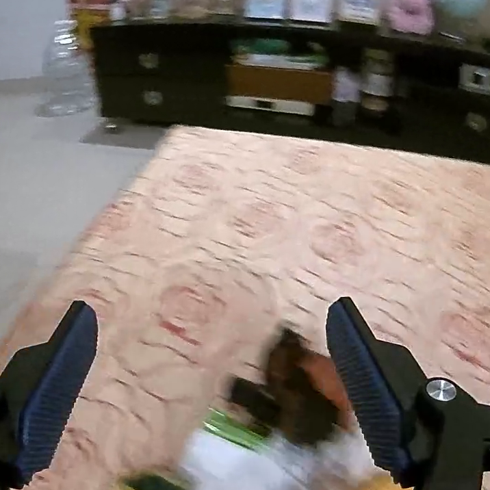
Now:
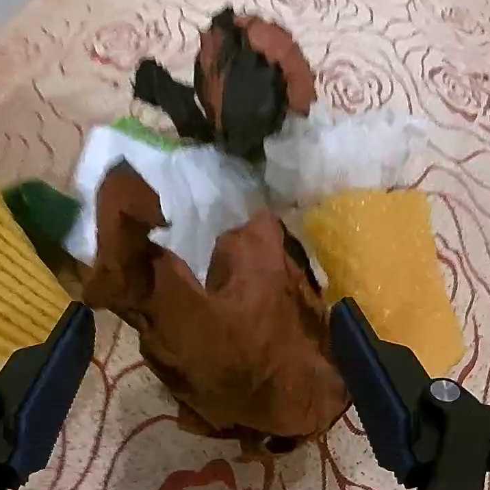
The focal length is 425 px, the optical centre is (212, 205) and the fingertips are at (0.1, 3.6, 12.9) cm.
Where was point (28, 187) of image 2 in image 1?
[150, 479]
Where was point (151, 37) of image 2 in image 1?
[214, 307]
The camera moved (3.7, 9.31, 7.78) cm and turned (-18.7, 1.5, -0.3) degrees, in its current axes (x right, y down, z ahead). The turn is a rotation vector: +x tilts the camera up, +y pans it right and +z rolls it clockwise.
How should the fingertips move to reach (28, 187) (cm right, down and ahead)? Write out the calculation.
Match in image 1: (150, 479)
Lens distortion: too large to triangulate
Estimated depth ≈ 16.8 cm
Right of the camera ≈ -7.8 cm
Down from the camera ≈ -0.8 cm
Offset = (right, down, depth) − fingertips = (-7.8, -0.8, 16.8) − (0.1, 3.6, 12.9) = (-7.9, -4.4, 3.9) cm
Would the fingertips close on that exact spot? no
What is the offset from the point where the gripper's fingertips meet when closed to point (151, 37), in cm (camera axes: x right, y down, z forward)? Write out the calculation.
Match in image 1: (214, 307)
Lens distortion: too large to triangulate
Estimated depth ≈ 30.3 cm
Right of the camera ≈ -4.6 cm
Down from the camera ≈ -12.7 cm
Offset = (right, down, depth) − fingertips = (-4.6, -12.7, 30.3) − (0.1, 3.6, 12.9) = (-4.7, -16.3, 17.4) cm
Would the fingertips close on that exact spot? no
